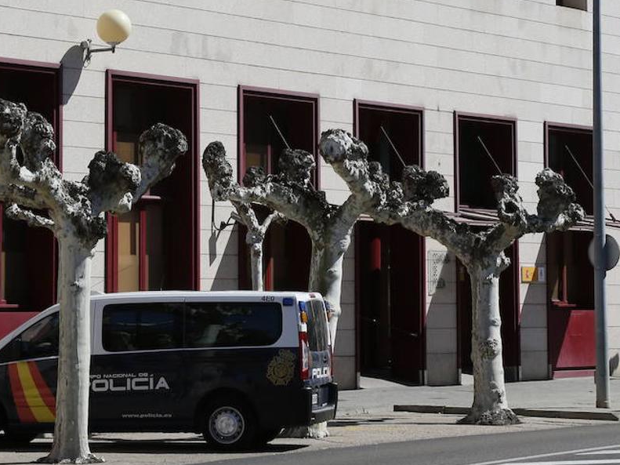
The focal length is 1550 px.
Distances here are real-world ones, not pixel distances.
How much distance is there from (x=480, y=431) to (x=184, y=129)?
8.51 metres

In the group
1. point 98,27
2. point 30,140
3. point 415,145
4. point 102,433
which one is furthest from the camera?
point 415,145

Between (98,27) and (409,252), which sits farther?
(409,252)

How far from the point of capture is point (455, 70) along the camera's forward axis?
3250 cm

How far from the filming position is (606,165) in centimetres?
3574

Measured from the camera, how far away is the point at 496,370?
23.0m

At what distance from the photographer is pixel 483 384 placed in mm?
22908

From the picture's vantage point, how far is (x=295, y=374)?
18.7 m

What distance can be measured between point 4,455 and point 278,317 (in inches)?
143

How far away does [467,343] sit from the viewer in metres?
33.8

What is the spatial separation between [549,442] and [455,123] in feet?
45.9

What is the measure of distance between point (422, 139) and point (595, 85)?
618 centimetres

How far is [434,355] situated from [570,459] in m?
15.2

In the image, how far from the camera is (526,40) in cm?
3408

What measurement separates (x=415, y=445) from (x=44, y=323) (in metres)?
4.85

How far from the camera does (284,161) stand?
71.0 ft

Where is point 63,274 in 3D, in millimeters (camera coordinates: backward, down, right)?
(-17204, 469, -2737)

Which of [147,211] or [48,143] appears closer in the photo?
[48,143]

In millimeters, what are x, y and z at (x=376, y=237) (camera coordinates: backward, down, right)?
(-32562, 114, 1394)

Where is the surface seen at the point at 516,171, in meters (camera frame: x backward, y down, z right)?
(-33.56, -1.32, 4.44)

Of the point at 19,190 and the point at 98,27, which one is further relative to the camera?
the point at 98,27

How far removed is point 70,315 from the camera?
1721 cm

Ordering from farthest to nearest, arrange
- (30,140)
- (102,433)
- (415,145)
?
(415,145) > (102,433) > (30,140)
